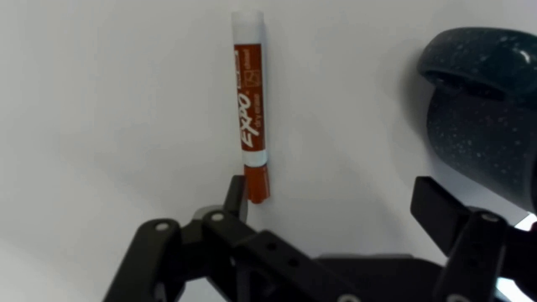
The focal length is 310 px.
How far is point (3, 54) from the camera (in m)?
0.173
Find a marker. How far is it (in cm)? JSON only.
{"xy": [246, 20], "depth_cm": 17.5}
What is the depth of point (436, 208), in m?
0.136
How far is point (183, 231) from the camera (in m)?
0.113
